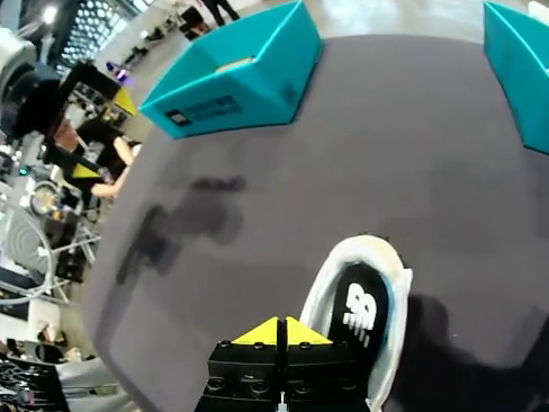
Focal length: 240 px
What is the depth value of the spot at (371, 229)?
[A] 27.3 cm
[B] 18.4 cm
A
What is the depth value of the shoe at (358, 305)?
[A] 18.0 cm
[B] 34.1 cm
A
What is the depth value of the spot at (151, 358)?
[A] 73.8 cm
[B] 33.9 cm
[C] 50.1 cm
B
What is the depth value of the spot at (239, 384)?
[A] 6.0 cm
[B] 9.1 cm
A
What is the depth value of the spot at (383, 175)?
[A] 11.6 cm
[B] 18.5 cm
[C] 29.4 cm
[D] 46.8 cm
C
